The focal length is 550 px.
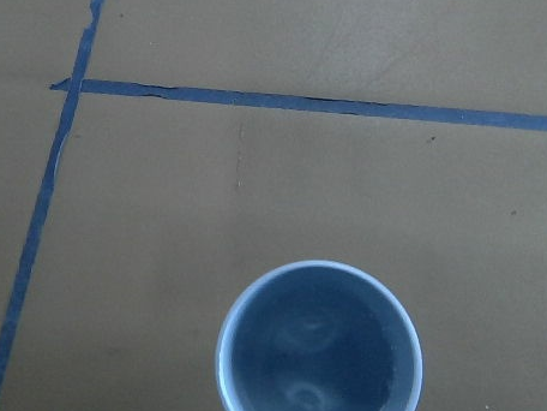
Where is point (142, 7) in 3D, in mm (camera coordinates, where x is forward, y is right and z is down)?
(390, -94, -142)

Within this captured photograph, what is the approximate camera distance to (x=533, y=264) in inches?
12.75

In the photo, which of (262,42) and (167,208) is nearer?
(167,208)

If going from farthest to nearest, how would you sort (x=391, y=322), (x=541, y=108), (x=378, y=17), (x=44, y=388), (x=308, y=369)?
(x=378, y=17) → (x=541, y=108) → (x=44, y=388) → (x=308, y=369) → (x=391, y=322)

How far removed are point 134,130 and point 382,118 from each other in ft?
0.530

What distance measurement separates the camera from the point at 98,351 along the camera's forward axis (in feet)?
1.071

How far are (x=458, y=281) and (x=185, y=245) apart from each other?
16.2cm

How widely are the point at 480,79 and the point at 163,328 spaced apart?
0.824 ft

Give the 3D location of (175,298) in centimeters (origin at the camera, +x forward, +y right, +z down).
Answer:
(33.2, -5.8, 5.5)

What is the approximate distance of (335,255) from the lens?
0.333 m

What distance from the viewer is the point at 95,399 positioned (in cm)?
31.9

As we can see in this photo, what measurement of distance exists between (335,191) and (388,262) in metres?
0.053

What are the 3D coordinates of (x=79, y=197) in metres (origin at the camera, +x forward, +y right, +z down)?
(0.354, -0.125, -0.005)

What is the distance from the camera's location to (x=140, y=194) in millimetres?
352

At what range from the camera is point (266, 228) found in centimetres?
34.0

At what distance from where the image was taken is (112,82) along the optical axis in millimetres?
375

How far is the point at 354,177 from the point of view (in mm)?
345

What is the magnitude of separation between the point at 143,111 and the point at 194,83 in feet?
0.129

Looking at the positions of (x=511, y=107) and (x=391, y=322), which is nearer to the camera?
(x=391, y=322)

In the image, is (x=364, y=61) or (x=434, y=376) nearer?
(x=434, y=376)

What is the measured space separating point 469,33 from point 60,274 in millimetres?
305

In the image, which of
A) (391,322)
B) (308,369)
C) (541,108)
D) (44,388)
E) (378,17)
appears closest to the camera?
(391,322)

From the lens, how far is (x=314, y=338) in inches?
11.72
